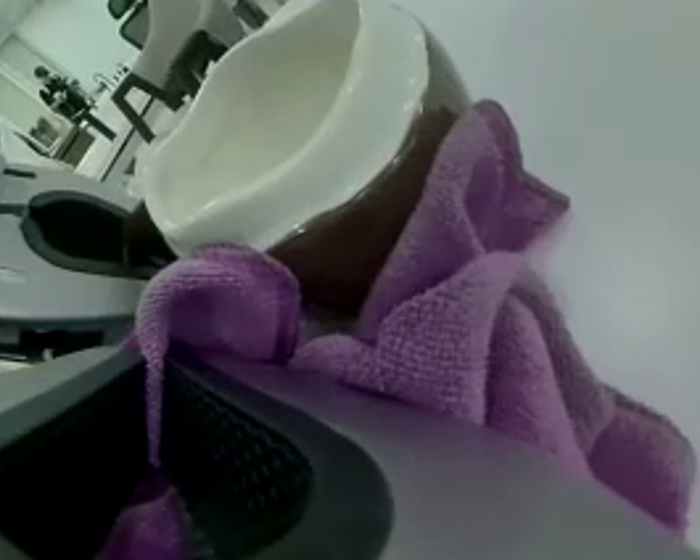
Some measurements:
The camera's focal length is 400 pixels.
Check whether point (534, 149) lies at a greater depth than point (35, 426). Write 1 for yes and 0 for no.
1
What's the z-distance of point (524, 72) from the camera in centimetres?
15.1
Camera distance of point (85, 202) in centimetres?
15.1
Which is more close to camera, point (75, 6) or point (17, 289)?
point (17, 289)
